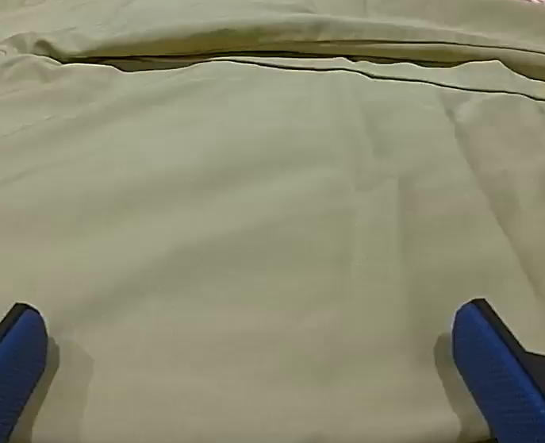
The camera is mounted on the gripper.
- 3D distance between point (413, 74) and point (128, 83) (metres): 0.151
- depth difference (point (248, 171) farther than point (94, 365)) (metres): 0.066
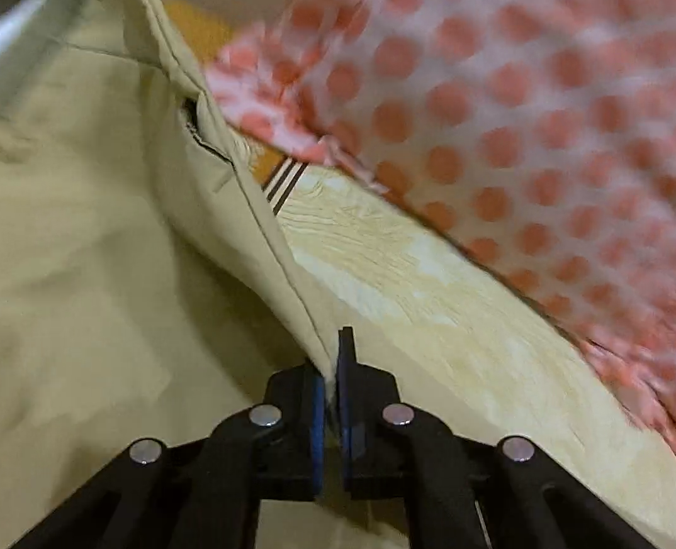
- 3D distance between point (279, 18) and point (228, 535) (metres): 0.336
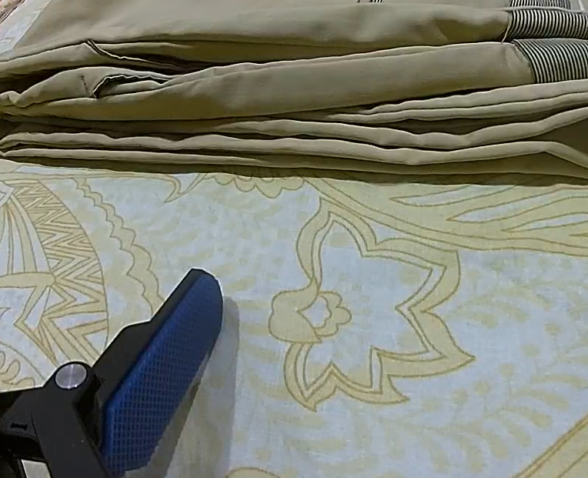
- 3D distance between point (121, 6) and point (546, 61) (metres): 0.232
